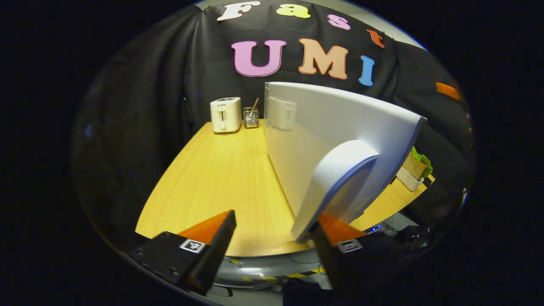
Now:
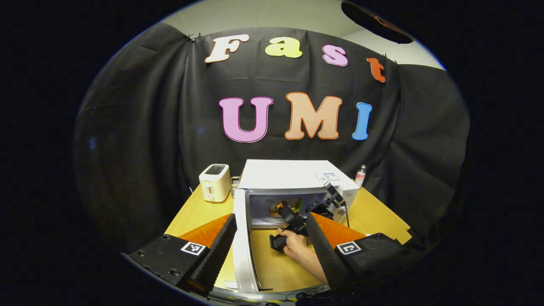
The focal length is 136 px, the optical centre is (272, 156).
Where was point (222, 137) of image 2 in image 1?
[233, 74]
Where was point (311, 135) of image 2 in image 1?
[322, 72]
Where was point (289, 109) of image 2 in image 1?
[302, 49]
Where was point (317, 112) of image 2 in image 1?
[327, 55]
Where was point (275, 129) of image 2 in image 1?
[288, 65]
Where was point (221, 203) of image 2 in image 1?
[234, 133]
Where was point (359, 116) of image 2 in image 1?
[364, 66]
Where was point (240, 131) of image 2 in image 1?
[253, 67]
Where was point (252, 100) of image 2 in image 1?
[266, 42]
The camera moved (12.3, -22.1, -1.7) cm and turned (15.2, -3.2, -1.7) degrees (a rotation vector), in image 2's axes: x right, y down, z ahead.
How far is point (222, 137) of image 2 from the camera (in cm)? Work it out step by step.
Match in image 1: (233, 74)
Lens distortion: too large to triangulate
Depth ≈ 73.1 cm
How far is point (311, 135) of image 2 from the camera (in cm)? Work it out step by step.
Match in image 1: (322, 72)
Lens distortion: too large to triangulate
Depth ≈ 73.3 cm
